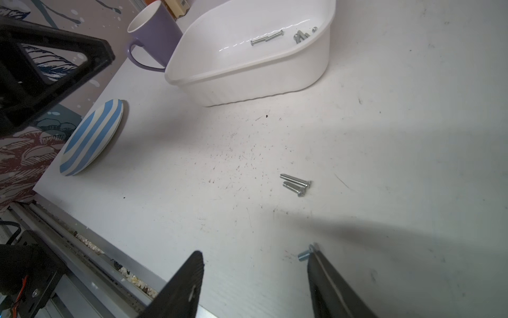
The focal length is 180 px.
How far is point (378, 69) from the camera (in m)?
0.203
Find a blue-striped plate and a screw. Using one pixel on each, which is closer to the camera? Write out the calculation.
Blue-striped plate: at (90, 137), depth ≈ 43.9 cm
Screw: at (305, 183), depth ≈ 17.9 cm
Compare the depths: 17.9 < 43.9
Closer: screw
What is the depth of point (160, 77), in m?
0.430
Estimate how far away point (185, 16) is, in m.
0.556
